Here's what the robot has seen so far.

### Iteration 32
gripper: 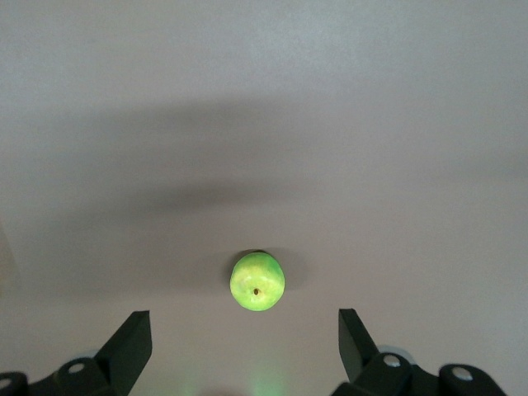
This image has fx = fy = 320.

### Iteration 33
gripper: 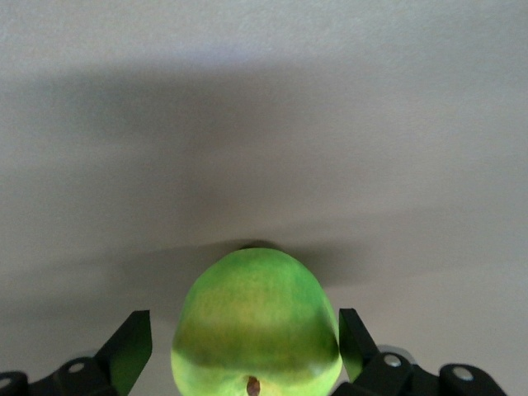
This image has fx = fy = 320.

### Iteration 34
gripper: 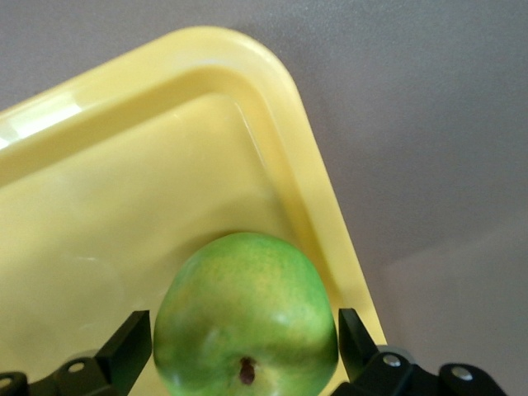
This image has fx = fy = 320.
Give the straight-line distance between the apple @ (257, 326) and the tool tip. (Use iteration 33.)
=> 4 cm.
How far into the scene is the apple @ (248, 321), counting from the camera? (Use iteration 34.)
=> 12 cm.
